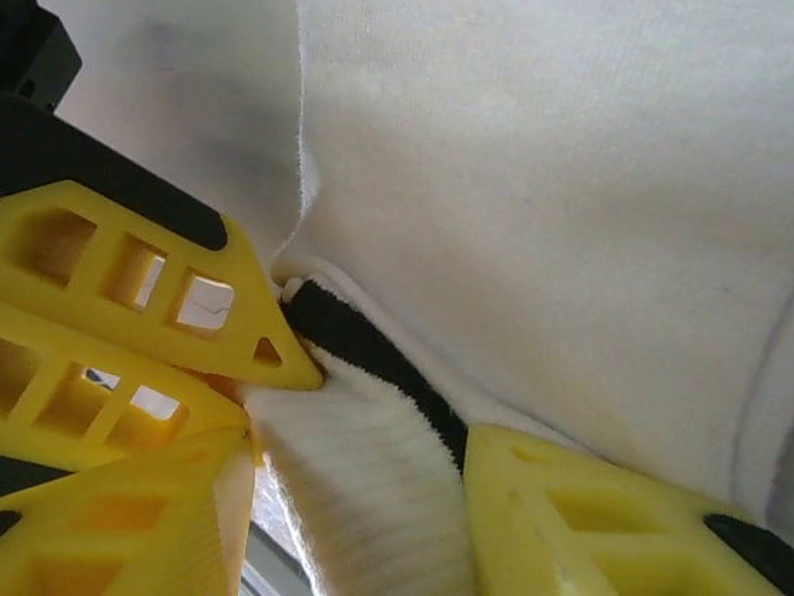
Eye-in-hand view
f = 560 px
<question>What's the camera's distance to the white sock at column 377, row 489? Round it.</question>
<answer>approximately 9 cm</answer>
